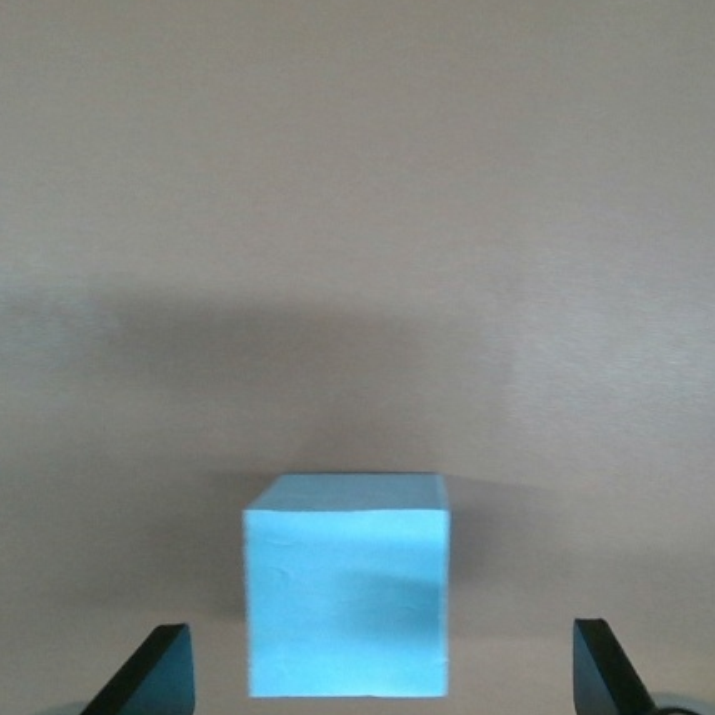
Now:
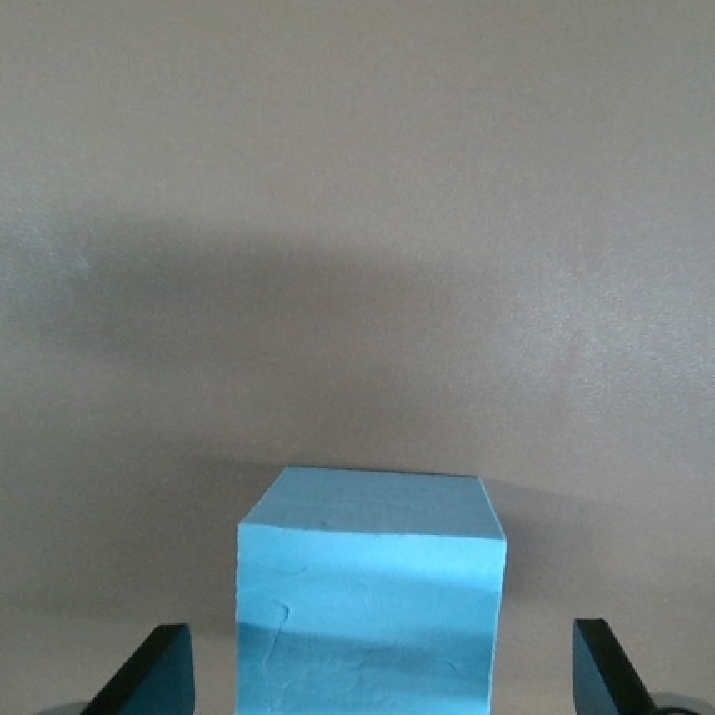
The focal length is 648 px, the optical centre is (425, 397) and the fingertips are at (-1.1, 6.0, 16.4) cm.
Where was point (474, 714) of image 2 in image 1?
[431, 646]
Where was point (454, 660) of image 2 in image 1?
[413, 605]
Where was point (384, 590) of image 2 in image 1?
[358, 554]
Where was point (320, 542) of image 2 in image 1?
[308, 520]
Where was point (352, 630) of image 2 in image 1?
[335, 587]
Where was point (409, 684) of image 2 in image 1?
[381, 626]
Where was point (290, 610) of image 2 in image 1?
[287, 574]
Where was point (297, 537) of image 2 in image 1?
[290, 517]
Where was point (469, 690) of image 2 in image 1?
[426, 628]
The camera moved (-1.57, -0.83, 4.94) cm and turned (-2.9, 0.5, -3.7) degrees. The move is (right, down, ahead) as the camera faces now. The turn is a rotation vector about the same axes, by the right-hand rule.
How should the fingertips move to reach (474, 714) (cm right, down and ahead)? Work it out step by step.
In image 1: (431, 646)
Lens distortion: small
With the camera's turn undone = (431, 646) rotated by (2.9, -0.5, 3.7) degrees = (411, 609)
Shift in y = 609 - 714 = -105 px
Pixels from centre = 609 - 397 = 212 px
Depth = (focal length * move down - pixels from centre * move ahead) / shift = (648 * (-0.83) - 212 * 4.94) / (-105) = (-537.84 - 1047.28) / (-105) = -1585.12 / (-105) = 15.1 cm
Right of the camera = (x - centre x) * depth / focal length = (474 - 425) * 15.1 / 648 = 1.1 cm
Down from the camera = (y - centre y) * depth / focal length = (714 - 397) * 15.1 / 648 = 7.4 cm
From the fingertips = (right, down, depth) - fingertips = (1.1, 7.4, 15.1) - (-1.1, 6.0, 16.4) = (2.2, 1.4, -1.3) cm
Is that point where the fingertips would close? maybe
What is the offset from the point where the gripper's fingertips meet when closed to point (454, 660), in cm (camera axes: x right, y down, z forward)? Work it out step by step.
In image 1: (413, 605)
Lens distortion: small
With the camera's turn undone = (413, 605) rotated by (2.9, -0.5, 3.7) degrees = (395, 568)
Shift in y = 568 - 660 = -92 px
Pixels from centre = 568 - 397 = 171 px
Depth = (focal length * move down - pixels from centre * move ahead) / shift = (648 * (-0.83) - 171 * 4.94) / (-92) = (-537.84 - 844.74) / (-92) = -1382.58 / (-92) = 15.0 cm
Right of the camera = (x - centre x) * depth / focal length = (454 - 425) * 15.0 / 648 = 0.7 cm
Down from the camera = (y - centre y) * depth / focal length = (660 - 397) * 15.0 / 648 = 6.1 cm
From the fingertips = (right, down, depth) - fingertips = (0.7, 6.1, 15.0) - (-1.1, 6.0, 16.4) = (1.8, 0.1, -1.4) cm
Is that point where the fingertips would close? yes
